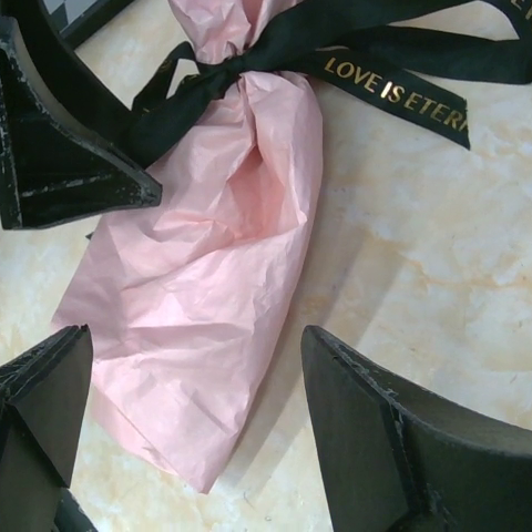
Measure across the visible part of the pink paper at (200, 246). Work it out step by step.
Real size: about 23.6 cm
Endpoints: (119, 441), (274, 74)
Size in pixels = sqrt((274 - 119)^2 + (441 - 74)^2) = 398 px
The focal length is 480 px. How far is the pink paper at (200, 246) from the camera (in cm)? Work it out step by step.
Depth = focal length * real size / size in pixels = 480 * 23.6 / 398 = 28.5 cm
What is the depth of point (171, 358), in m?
0.25
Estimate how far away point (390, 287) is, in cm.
26.3
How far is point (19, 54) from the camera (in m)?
0.19
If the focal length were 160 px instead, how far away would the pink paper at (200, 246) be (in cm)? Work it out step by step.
Depth = focal length * real size / size in pixels = 160 * 23.6 / 398 = 9.5 cm
